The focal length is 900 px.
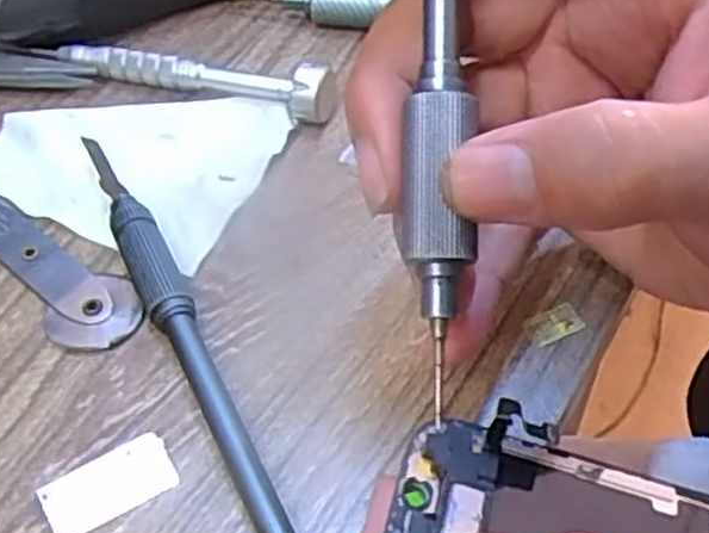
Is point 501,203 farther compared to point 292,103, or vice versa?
point 292,103

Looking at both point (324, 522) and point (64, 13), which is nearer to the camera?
point (324, 522)

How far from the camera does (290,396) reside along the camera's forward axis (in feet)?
0.774

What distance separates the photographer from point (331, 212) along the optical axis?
0.277m

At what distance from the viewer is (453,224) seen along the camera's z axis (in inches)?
7.15

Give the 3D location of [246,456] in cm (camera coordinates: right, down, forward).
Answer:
(-2.6, 4.5, 21.3)

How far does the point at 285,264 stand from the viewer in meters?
0.265

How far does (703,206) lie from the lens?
173mm

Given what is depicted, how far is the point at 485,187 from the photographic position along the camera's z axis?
0.176 metres

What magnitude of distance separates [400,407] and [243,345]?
0.047 meters

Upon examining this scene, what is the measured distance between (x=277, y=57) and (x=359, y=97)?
0.462 feet

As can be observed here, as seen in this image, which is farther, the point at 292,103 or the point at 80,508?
the point at 292,103

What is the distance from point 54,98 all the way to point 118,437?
140 mm

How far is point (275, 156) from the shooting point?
29.0 centimetres

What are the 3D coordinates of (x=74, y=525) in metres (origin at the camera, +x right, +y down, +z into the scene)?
(-0.067, 0.062, 0.213)

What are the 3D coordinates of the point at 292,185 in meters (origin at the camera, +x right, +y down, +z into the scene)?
(-0.020, -0.026, 0.284)

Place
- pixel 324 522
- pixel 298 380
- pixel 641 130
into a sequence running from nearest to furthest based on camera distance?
pixel 641 130 < pixel 324 522 < pixel 298 380

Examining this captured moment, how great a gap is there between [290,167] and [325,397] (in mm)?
86

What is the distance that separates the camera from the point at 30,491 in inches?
8.65

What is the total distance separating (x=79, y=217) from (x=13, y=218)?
2.0cm

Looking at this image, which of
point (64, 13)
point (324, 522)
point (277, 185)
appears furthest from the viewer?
point (64, 13)

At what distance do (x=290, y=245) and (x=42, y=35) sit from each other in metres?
0.130

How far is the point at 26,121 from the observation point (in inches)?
11.91
